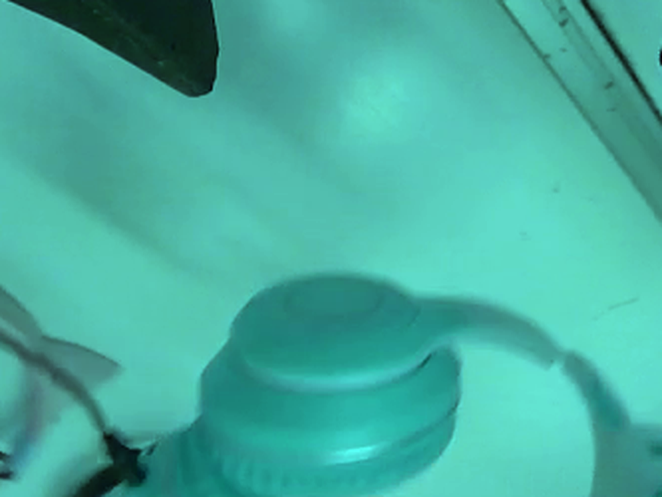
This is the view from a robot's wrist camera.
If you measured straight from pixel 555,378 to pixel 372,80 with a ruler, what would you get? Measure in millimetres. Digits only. 323
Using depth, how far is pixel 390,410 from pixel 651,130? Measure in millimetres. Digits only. 365
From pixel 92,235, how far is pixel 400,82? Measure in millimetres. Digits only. 199
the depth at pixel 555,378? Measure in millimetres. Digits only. 639
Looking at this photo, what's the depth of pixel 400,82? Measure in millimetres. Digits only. 453
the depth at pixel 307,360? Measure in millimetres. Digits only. 241
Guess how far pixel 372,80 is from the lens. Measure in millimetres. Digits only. 448
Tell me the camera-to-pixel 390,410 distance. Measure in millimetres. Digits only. 243
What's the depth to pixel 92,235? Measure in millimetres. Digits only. 466
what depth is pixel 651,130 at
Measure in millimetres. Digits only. 517
